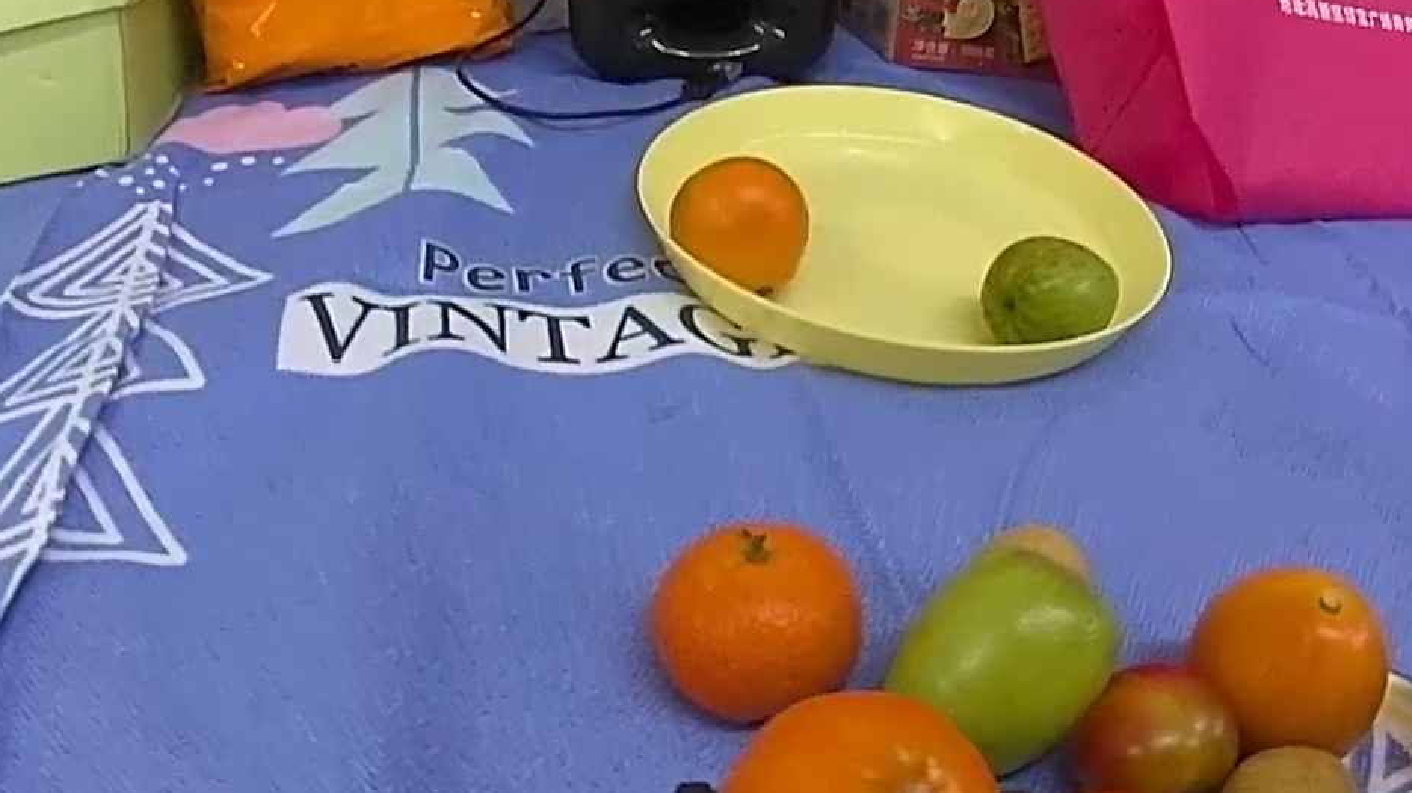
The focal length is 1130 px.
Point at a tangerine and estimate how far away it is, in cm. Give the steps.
Pixel: (757, 623)
Opposite edges: (655, 662), (854, 574)
Size in the image = sqrt((854 - 655)**2 + (662 - 574)**2) = 218 px
Actual size ~ 4.2 cm
Distance = focal length * actual size / size in the image = 1130 * 4.2 / 218 = 21.8 cm
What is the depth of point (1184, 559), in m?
0.274
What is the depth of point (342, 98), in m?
0.415
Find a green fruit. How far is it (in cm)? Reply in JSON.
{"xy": [1048, 290], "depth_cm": 32.0}
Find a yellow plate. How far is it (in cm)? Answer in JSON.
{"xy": [905, 370], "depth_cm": 31.4}
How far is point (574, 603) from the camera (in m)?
0.233
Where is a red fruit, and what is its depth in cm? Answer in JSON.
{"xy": [1157, 736], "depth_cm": 19.5}
